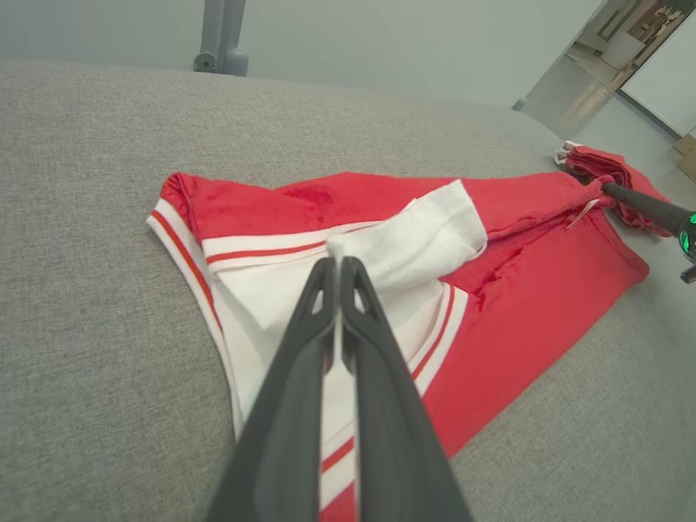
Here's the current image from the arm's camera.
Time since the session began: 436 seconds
(1) Measure the straight-line distance from the spot at <415, 240> to pixel <227, 212>.
Solution: roughly 4 in
(2) Which is further into the scene, pixel <380, 166> or pixel <227, 212>?
Solution: pixel <380, 166>
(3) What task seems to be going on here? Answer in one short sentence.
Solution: Grippers seem to be arranging or folding a piece of clothing.
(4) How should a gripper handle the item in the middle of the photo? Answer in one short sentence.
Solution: Pinch the fabric by an edge and lift it gently so it doesn't bunch up or snag.
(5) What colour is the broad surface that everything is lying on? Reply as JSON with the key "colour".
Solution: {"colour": "grey"}
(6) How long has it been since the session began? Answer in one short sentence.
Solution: It has been 436 seconds since the session began.
